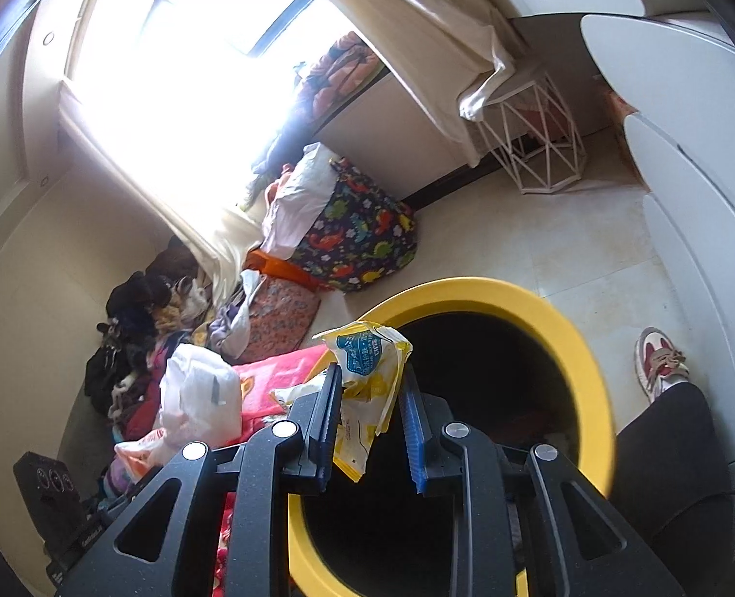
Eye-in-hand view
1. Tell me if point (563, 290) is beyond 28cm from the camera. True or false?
true
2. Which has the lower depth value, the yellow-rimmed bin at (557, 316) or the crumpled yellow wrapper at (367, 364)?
the crumpled yellow wrapper
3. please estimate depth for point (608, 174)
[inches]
27.6in
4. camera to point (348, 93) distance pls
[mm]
1064mm
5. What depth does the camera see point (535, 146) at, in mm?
1025mm
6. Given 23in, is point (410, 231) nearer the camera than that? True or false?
false
